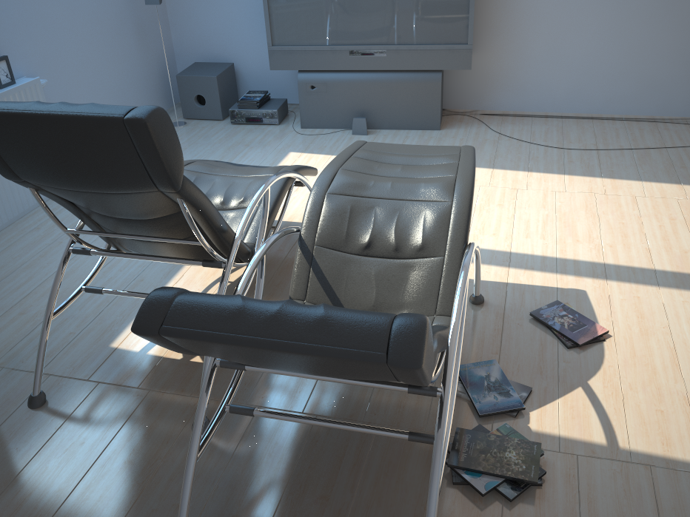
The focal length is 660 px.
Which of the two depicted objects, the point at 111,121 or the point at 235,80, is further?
the point at 235,80

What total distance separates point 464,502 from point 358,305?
0.86 meters

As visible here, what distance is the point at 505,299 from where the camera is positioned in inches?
130

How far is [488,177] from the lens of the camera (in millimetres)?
4647

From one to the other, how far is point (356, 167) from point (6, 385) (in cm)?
184

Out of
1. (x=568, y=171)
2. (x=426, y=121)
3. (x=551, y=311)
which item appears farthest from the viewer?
(x=426, y=121)

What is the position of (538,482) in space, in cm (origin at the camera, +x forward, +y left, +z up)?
(227, -67, -78)

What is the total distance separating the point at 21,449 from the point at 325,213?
5.01ft

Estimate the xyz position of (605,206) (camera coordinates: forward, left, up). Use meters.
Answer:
(4.15, -1.65, 0.33)

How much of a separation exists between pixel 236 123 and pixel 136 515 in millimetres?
4248

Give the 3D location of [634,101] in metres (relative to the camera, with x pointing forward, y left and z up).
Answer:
(5.49, -2.43, 1.31)

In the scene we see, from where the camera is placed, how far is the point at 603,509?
2175 millimetres

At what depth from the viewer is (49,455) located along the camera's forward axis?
2.52 metres

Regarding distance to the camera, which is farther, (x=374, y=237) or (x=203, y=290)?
(x=203, y=290)

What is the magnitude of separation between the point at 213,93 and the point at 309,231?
359cm

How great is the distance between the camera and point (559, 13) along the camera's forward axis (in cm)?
531

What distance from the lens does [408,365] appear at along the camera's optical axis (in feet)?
4.82

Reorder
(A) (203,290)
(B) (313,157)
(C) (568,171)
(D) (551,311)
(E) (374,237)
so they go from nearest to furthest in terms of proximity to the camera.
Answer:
1. (E) (374,237)
2. (D) (551,311)
3. (A) (203,290)
4. (C) (568,171)
5. (B) (313,157)

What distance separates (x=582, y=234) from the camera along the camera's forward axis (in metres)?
3.84

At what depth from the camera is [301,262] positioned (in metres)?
2.76

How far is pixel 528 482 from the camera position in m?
2.23

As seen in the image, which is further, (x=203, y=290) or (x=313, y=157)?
(x=313, y=157)

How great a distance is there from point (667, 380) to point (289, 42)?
13.2 feet
